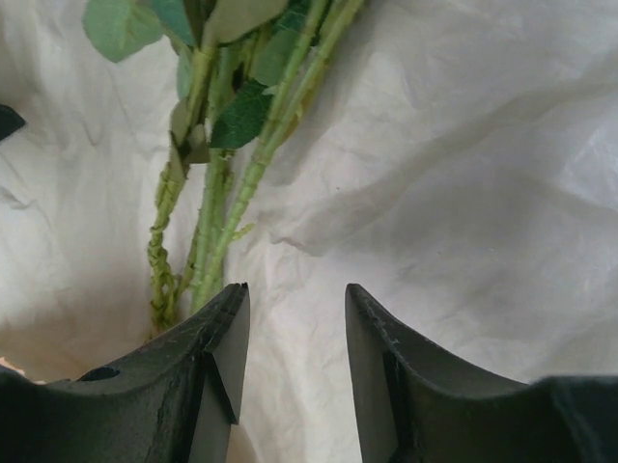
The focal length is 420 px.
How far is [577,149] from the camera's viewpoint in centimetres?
12.3

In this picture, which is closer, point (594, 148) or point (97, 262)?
point (594, 148)

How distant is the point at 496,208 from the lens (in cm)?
14.0

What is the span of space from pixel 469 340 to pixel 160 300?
0.159m

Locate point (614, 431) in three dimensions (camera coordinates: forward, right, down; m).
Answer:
(0.031, 0.023, 0.015)

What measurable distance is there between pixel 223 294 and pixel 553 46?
0.121 metres

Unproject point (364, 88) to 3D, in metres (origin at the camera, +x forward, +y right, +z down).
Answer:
(0.150, 0.020, -0.051)

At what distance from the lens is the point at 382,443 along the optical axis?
0.080 metres

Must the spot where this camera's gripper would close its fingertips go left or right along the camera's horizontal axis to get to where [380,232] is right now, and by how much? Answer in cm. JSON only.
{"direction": "right", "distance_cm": 3.3}

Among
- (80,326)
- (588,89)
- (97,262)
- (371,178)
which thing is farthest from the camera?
(80,326)

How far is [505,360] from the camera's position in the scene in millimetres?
153

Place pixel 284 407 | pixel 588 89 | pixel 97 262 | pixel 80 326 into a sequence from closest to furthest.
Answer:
pixel 588 89 < pixel 284 407 < pixel 97 262 < pixel 80 326

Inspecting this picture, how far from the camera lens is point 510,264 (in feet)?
0.468

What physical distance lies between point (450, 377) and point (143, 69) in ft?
0.649

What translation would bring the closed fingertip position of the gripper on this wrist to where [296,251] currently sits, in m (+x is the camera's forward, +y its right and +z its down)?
(0.038, 0.000, -0.013)

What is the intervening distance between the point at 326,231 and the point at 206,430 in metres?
0.104

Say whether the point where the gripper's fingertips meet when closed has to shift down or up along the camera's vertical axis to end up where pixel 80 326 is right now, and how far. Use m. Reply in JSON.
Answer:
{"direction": "down", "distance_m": 0.052}

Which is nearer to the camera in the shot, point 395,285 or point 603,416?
point 603,416

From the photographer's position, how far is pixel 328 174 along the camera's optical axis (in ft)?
0.548

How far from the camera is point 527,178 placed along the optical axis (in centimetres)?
13.2

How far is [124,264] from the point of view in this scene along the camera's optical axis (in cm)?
26.4

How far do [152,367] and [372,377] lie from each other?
0.151ft

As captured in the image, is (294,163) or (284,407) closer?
(294,163)

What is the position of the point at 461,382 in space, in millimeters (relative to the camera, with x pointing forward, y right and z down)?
(67, 24, 24)

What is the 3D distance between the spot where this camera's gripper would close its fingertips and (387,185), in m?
0.052

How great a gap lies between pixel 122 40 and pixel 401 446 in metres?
0.191

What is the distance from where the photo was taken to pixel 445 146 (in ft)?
0.467
